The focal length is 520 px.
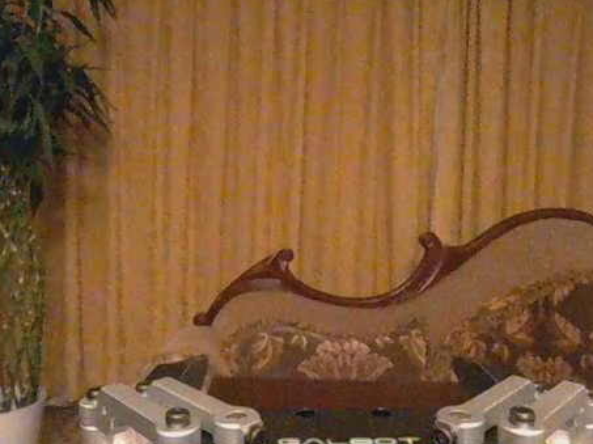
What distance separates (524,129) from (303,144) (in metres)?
1.08

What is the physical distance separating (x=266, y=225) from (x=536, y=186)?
1344 mm

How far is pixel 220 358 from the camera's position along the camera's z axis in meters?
1.68

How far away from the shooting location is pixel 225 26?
244.4 centimetres

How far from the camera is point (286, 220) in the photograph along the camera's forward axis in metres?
2.50

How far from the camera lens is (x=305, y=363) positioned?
5.534ft

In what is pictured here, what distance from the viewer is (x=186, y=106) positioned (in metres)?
2.46

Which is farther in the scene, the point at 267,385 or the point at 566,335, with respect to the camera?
the point at 566,335

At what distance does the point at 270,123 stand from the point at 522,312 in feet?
4.58

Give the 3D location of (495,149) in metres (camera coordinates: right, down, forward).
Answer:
(0.966, -0.349, 2.492)

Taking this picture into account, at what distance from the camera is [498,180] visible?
249.7cm

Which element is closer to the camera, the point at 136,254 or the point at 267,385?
the point at 267,385

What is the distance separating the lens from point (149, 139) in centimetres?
246.1

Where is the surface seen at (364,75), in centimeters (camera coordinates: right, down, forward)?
(32.5, -69.5, 247.1)

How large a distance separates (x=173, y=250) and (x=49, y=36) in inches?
41.97

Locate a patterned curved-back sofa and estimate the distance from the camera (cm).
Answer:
[436,330], 184.9 cm

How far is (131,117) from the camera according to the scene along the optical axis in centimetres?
245.3
